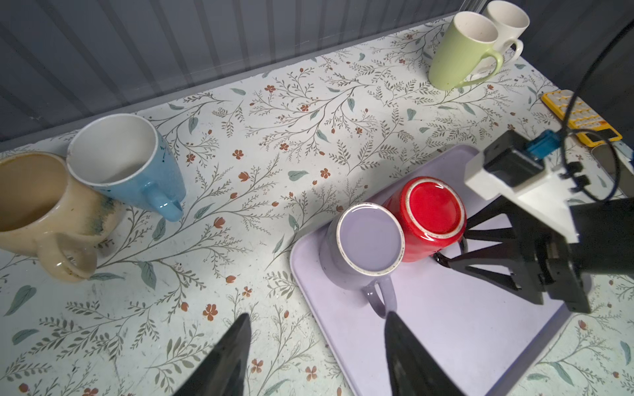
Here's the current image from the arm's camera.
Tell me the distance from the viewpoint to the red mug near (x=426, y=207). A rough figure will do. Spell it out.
Two hundred fifty-seven millimetres.
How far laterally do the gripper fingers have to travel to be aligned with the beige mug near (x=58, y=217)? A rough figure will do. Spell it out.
Two hundred forty-seven millimetres left.
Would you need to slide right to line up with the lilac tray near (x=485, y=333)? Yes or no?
Yes.
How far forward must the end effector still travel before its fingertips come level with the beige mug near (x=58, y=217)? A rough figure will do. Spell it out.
One hundred twenty-four millimetres.
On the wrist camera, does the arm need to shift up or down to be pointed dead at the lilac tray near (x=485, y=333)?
Down.
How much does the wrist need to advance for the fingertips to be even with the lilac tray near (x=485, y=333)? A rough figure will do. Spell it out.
One hundred twenty millimetres.
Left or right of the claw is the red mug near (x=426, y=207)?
Right.
